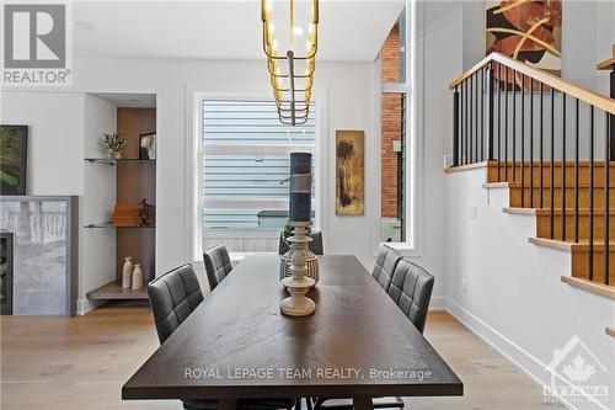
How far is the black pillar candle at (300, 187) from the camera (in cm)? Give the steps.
Endpoints: (300, 152), (300, 221)
Actual size ≈ 26.2 cm
Apparent size = 221 - 152 = 69 px
Focal length ≈ 380 px
Distance = focal length × actual size / apparent size = 380 × 26.2 / 69 = 144.3 cm
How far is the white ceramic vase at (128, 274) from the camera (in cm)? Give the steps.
Endpoints: (129, 256), (125, 289)
Actual size ≈ 35.5 cm
Apparent size = √((129 - 125)² + (289 - 256)²) = 33 px
Distance = focal length × actual size / apparent size = 380 × 35.5 / 33 = 408.8 cm
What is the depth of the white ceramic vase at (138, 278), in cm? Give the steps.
Endpoints: (138, 263), (137, 290)
Actual size ≈ 28.9 cm
Apparent size = √((138 - 137)² + (290 - 263)²) = 27 px
Distance = focal length × actual size / apparent size = 380 × 28.9 / 27 = 406.7 cm
